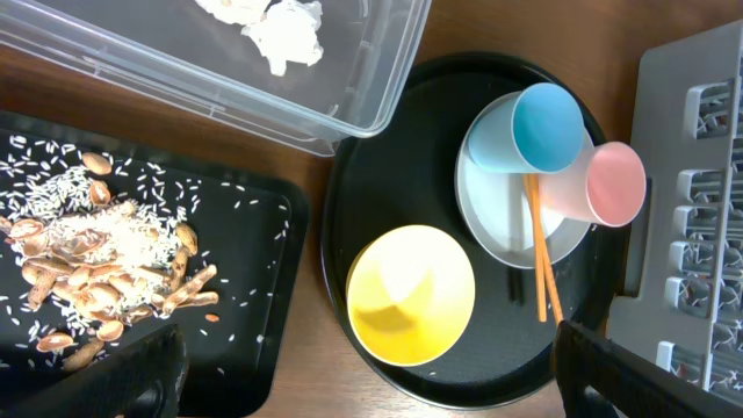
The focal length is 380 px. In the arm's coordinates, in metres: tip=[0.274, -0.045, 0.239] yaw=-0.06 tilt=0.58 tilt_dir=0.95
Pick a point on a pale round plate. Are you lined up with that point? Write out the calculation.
Pale round plate: pixel (491, 197)
Going straight down, the gripper lands at: (278, 253)
Gap right in the picture ≈ 0.218 m
Gap up in the picture ≈ 0.054 m
Picture right, in the arm's axes = (cos(yaw), sin(yaw)) = (cos(-0.06), sin(-0.06)) = (0.998, -0.060)
Picture up, in the arm's axes = (-sin(yaw), cos(yaw)) = (0.060, 0.998)
Move = gap right × picture right + gap up × picture up = 0.218 × (0.998, -0.060) + 0.054 × (0.060, 0.998) = (0.221, 0.041) m
Goal = tip + move = (0.274, -0.045) + (0.221, 0.041) = (0.495, -0.004) m
Distance to move = √(0.221² + 0.041²) = 0.225 m
Lined up (within 0.02 m)? 0.225 ≥ 0.02, so no
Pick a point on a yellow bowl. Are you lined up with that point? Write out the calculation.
Yellow bowl: pixel (411, 276)
Going straight down, the gripper lands at: (278, 253)
Gap right in the picture ≈ 0.127 m
Gap up in the picture ≈ -0.025 m
Picture right, in the arm's axes = (cos(yaw), sin(yaw)) = (cos(-0.06), sin(-0.06)) = (0.998, -0.060)
Picture up, in the arm's axes = (-sin(yaw), cos(yaw)) = (0.060, 0.998)
Move = gap right × picture right + gap up × picture up = 0.127 × (0.998, -0.060) + (-0.025) × (0.060, 0.998) = (0.125, -0.033) m
Goal = tip + move = (0.274, -0.045) + (0.125, -0.033) = (0.399, -0.078) m
Distance to move = √(0.125² + (-0.033)²) = 0.129 m
Lined up (within 0.02 m)? 0.129 ≥ 0.02, so no
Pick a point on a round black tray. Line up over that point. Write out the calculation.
Round black tray: pixel (390, 191)
Going straight down, the gripper lands at: (278, 253)
Gap right in the picture ≈ 0.105 m
Gap up in the picture ≈ 0.058 m
Picture right, in the arm's axes = (cos(yaw), sin(yaw)) = (cos(-0.06), sin(-0.06)) = (0.998, -0.060)
Picture up, in the arm's axes = (-sin(yaw), cos(yaw)) = (0.060, 0.998)
Move = gap right × picture right + gap up × picture up = 0.105 × (0.998, -0.060) + 0.058 × (0.060, 0.998) = (0.108, 0.052) m
Goal = tip + move = (0.274, -0.045) + (0.108, 0.052) = (0.382, 0.007) m
Distance to move = √(0.108² + 0.052²) = 0.120 m
Lined up already (within 0.02 m)? 0.120 ≥ 0.02, so no
